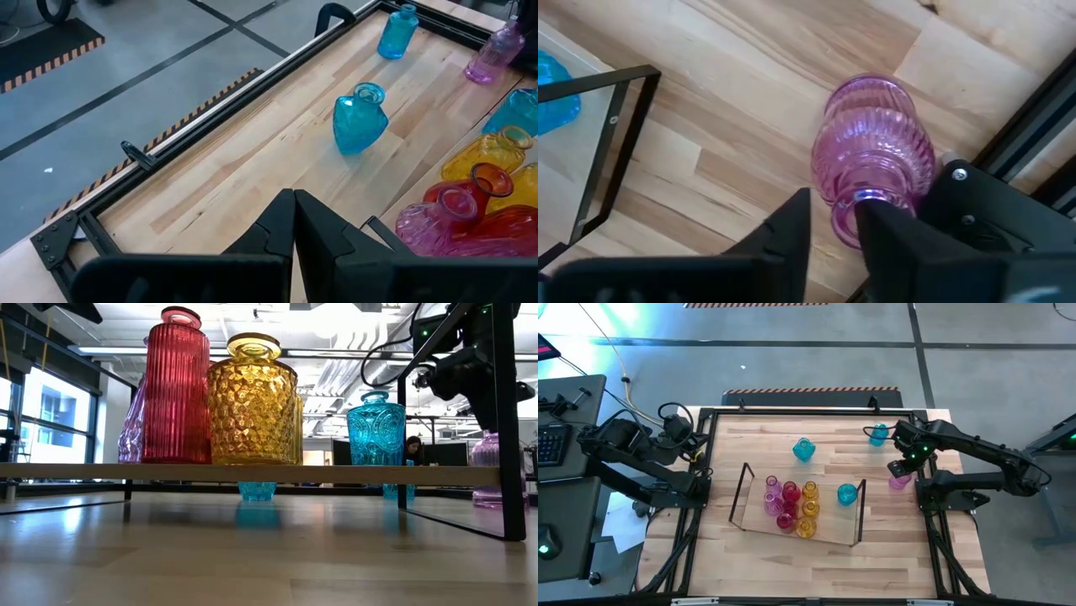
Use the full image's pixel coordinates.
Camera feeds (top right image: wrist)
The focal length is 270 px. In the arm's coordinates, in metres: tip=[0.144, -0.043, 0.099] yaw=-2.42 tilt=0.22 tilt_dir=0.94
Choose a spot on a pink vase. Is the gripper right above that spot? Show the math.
Pink vase: at (879, 164)
Spot straight below the gripper: (838, 198)
Error right in the image ~ 0.015 m
Error up in the image ~ 0.016 m
Image right, in the arm's axes = (cos(yaw), sin(yaw)) = (cos(-2.42), sin(-2.42)) = (-0.751, -0.661)
Image up, in the arm's axes = (-sin(yaw), cos(yaw)) = (0.661, -0.751)
Move = error right * image right + error up * image up = 0.015 * (-0.751, -0.661) + 0.016 * (0.661, -0.751) = (-0.001, -0.022) m
Target = tip + move = (0.144, -0.043) + (-0.001, -0.022) = (0.143, -0.065) m
Length of the move = sqrt((-0.001)**2 + (-0.022)**2) = 0.022 m
Lined up (within 0.02 m)? 0.022 >= 0.02, so no
